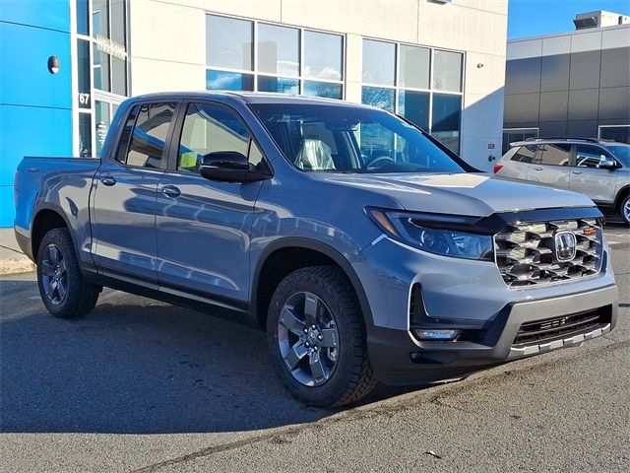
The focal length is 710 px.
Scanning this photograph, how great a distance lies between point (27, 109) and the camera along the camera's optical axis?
480 inches

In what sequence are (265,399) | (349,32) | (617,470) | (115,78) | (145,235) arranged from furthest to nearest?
(349,32), (115,78), (145,235), (265,399), (617,470)

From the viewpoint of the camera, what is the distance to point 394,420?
13.3ft

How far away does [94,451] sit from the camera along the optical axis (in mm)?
3660

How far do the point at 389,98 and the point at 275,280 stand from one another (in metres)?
15.4

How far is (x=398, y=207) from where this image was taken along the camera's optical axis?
3.85 metres

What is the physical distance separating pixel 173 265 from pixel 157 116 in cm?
128

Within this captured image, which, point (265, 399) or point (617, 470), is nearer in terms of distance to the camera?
point (617, 470)

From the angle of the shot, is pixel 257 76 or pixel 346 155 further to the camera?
pixel 257 76

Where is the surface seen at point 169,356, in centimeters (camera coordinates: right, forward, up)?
(-109, 534, -89)

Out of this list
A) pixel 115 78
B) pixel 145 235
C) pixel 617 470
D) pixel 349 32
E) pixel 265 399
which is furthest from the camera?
pixel 349 32

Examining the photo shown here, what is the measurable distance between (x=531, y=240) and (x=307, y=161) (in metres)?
1.53

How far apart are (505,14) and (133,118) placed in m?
18.5

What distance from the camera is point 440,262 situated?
373cm

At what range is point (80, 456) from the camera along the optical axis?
142 inches

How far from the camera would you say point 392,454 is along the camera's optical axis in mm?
3600

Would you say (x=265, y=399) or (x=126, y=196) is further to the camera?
(x=126, y=196)

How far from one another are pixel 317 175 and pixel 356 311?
91 cm

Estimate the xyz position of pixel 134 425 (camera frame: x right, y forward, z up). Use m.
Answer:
(-1.01, 4.01, -1.06)

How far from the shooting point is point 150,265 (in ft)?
17.5

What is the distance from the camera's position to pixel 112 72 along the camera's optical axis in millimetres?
14617

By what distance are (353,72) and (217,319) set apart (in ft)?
42.8

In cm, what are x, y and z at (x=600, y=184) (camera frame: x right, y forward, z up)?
(595, 1486, 107)
